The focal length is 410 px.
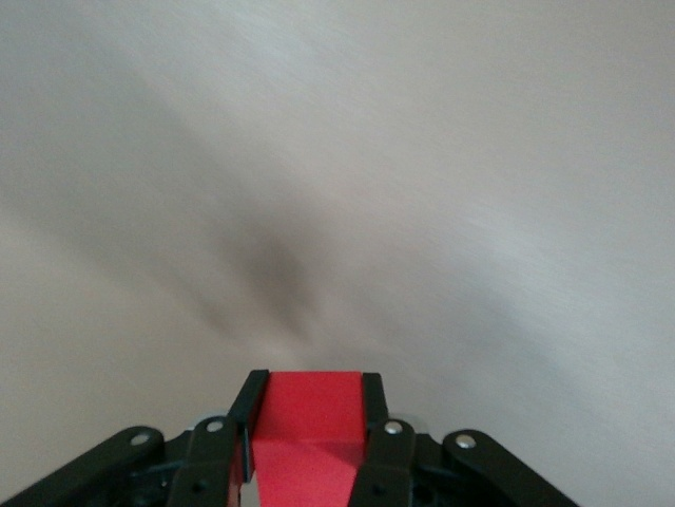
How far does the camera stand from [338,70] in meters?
0.175

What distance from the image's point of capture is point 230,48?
0.570ft

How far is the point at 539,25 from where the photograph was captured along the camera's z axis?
0.555ft

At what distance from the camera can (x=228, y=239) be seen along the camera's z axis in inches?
7.76

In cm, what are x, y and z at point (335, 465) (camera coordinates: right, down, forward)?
(-0.1, 5.9, 11.7)

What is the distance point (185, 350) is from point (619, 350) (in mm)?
226

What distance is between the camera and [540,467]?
232 mm

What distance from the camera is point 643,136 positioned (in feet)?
0.592

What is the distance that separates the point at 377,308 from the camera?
8.10 inches

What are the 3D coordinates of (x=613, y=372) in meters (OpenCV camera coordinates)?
(0.144, 0.060, 0.214)

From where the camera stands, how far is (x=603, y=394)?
0.714 ft

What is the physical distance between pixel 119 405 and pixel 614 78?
0.956 feet

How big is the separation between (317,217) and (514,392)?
0.140 meters

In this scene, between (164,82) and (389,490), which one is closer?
(389,490)

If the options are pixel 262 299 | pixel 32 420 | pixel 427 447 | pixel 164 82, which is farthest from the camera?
pixel 32 420

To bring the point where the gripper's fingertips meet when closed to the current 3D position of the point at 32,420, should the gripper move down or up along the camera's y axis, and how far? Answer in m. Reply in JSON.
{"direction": "down", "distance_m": 0.029}

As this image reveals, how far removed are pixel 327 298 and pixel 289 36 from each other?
0.119 metres

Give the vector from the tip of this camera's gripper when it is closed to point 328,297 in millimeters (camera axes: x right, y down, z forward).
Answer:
(4, -43, 40)

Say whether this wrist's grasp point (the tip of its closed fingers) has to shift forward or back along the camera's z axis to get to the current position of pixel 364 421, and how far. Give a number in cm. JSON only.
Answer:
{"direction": "back", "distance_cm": 3.7}

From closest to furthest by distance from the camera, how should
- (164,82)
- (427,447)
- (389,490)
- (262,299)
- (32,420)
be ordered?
(389,490) < (427,447) < (164,82) < (262,299) < (32,420)

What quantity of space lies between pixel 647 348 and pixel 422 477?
0.173 metres

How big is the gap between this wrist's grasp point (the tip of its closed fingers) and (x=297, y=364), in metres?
0.053

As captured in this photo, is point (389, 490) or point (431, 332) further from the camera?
point (431, 332)

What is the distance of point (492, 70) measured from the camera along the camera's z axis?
174 mm

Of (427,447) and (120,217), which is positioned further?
(120,217)

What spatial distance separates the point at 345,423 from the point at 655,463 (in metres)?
0.218

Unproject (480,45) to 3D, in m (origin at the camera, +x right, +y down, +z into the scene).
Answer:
(0.059, -0.090, 0.172)
